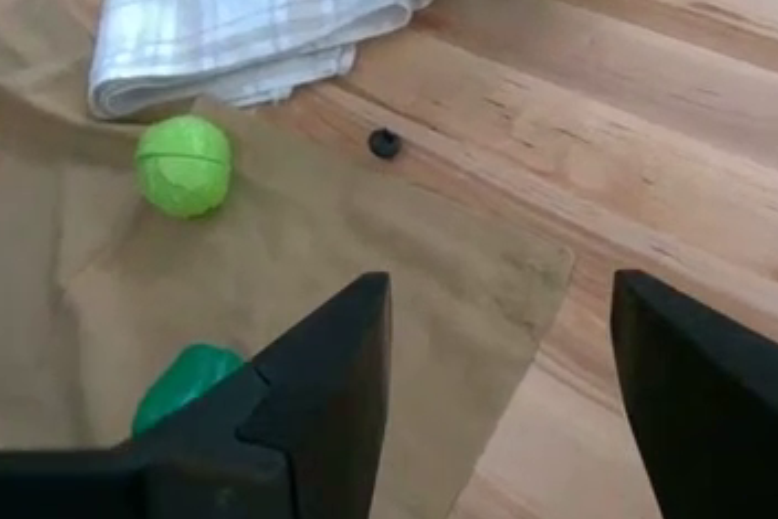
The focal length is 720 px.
With the camera looking straight north, which compass direction, west or east, leads from the light green ball near (186, 146) toward the tiny dark ball near (387, 142)? Answer: east
If someone who confuses left with right were asked to point at the object on the right here, which would they point at, the tiny dark ball near (387, 142) or the light green ball near (186, 146)? Answer: the light green ball
